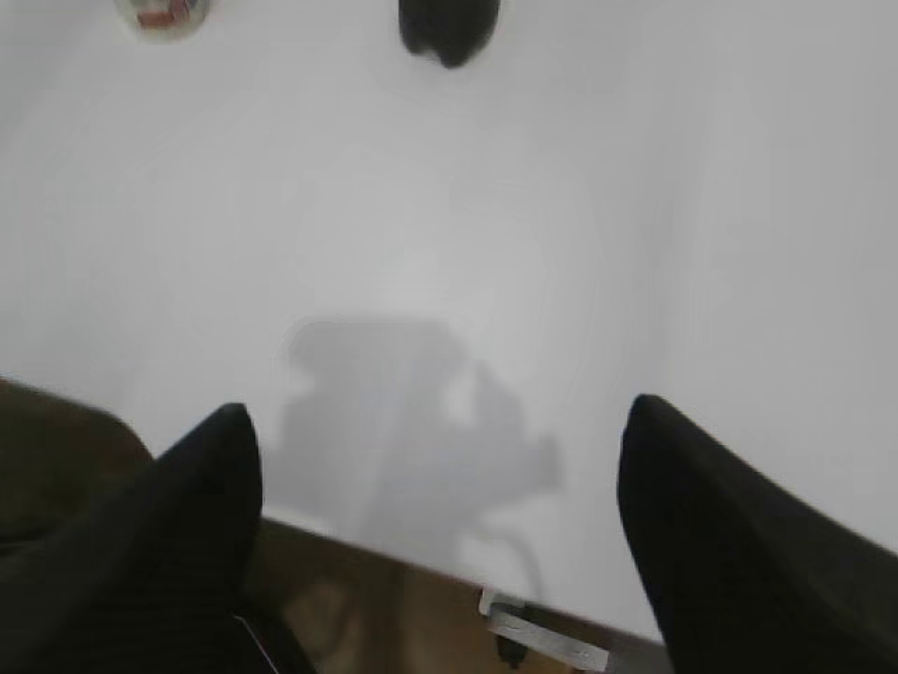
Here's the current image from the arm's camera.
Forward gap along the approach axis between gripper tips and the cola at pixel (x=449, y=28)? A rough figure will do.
35 cm
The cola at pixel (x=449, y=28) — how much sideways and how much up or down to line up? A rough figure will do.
1 cm right / 6 cm up
